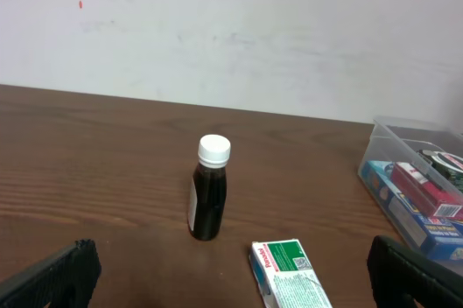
Operator: Estimate the left/right move needed to align the gripper with the container at (461, 242).
Robot: 26.4 cm right
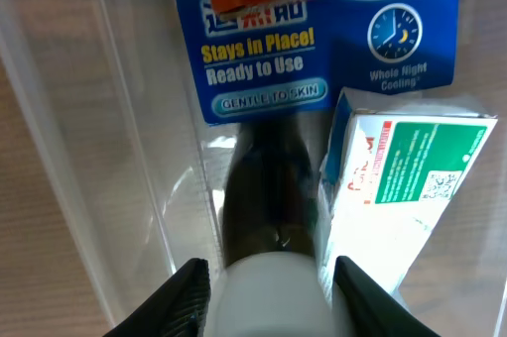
Operator: Estimate the left/right move needed to align the gripper with the blue printed package at (366, 40).
Robot: 3.9 cm right
